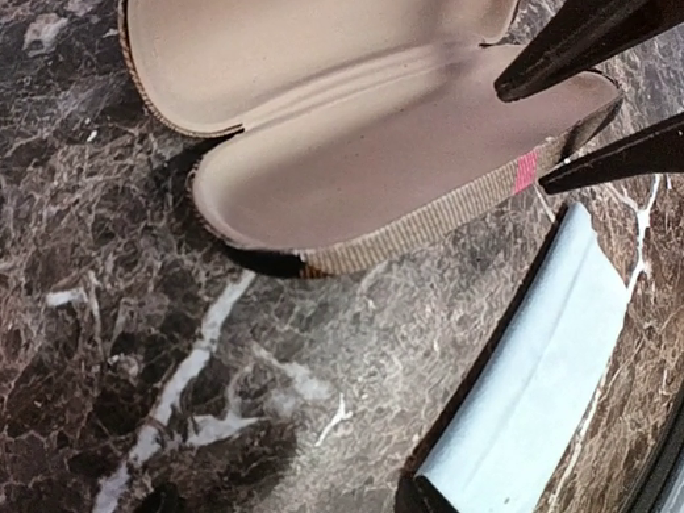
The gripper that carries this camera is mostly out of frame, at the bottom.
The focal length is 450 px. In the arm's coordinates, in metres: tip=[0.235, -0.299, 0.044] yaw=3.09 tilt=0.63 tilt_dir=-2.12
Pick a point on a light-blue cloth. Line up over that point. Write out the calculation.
Light-blue cloth: pixel (497, 454)
Going straight down, the gripper lands at: (257, 462)
Error right in the picture ≈ 0.091 m
Error up in the picture ≈ -0.011 m
Picture right, in the arm's axes = (cos(yaw), sin(yaw)) = (cos(3.09), sin(3.09)) = (-0.999, 0.052)
Picture up, in the arm's axes = (-sin(yaw), cos(yaw)) = (-0.052, -0.999)
Move = error right × picture right + error up × picture up = 0.091 × (-0.999, 0.052) + (-0.011) × (-0.052, -0.999) = (-0.090, 0.016) m
Target = tip + move = (0.235, -0.299) + (-0.090, 0.016) = (0.145, -0.283) m
Distance to move = √((-0.090)² + 0.016²) = 0.091 m
Lined up to begin with (within 0.02 m)? 0.091 ≥ 0.02, so no
